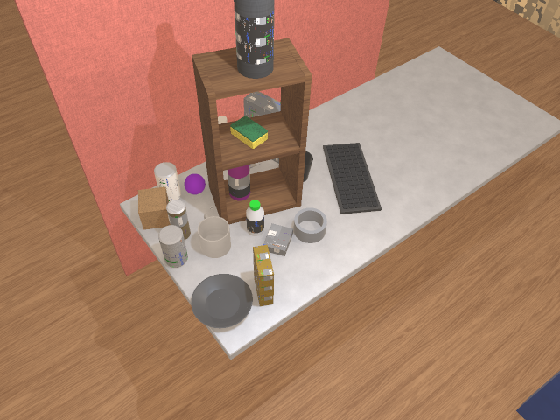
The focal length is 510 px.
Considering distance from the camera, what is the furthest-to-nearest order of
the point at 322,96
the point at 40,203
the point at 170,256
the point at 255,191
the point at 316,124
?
1. the point at 40,203
2. the point at 322,96
3. the point at 316,124
4. the point at 255,191
5. the point at 170,256

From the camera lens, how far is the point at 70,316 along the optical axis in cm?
226.3

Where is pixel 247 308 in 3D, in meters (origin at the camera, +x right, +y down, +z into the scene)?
(-0.087, 0.262, 1.345)

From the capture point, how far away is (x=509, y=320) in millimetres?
2294

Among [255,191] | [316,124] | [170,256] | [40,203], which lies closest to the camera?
[170,256]

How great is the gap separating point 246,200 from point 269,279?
0.382m

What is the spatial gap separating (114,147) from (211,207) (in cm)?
52.8

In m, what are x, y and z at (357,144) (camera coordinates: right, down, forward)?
(0.269, -0.226, 1.755)

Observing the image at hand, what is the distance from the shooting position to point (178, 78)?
183.6 cm

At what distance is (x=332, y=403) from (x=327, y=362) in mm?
172

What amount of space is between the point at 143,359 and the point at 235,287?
3.188 ft

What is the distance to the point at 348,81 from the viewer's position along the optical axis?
250.7 cm

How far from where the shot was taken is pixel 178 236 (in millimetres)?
1362

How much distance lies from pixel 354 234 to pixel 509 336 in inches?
46.19

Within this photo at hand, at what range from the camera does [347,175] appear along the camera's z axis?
166.2 centimetres

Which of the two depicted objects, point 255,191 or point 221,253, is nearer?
point 221,253

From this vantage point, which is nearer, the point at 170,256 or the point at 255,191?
the point at 170,256

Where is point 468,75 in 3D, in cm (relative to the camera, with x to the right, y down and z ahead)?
(76.4, -54.4, 205.0)

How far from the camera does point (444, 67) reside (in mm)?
2081

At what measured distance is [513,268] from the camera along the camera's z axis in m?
2.474

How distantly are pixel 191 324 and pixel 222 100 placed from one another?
988mm

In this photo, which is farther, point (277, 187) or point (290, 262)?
point (277, 187)

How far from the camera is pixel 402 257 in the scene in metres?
2.500
